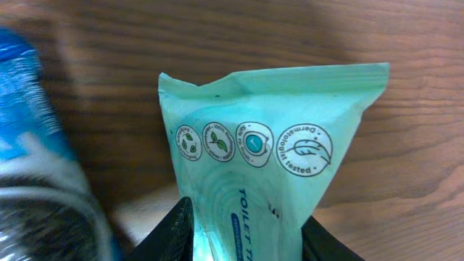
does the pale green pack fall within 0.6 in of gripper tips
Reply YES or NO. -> NO
